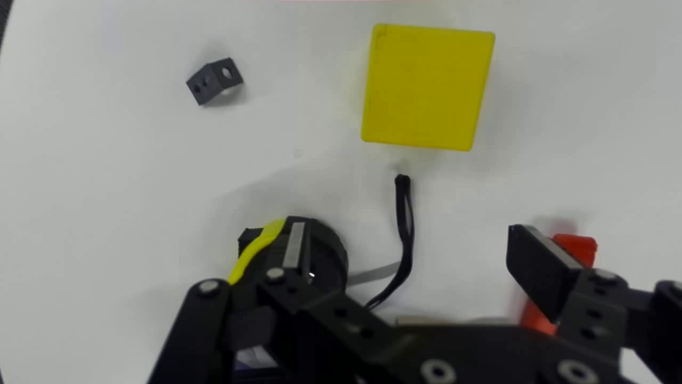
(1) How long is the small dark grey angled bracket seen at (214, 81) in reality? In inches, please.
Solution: 1.2 in
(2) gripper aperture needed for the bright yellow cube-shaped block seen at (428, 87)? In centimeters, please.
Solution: 4.9 cm
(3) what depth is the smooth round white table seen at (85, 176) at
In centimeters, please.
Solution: 23.8 cm
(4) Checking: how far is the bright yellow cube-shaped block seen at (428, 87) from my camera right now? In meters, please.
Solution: 0.154 m
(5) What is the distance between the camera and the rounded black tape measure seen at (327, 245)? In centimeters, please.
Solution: 21.4 cm
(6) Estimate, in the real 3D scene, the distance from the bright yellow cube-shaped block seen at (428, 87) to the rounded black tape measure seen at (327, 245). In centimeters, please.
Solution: 10.6 cm
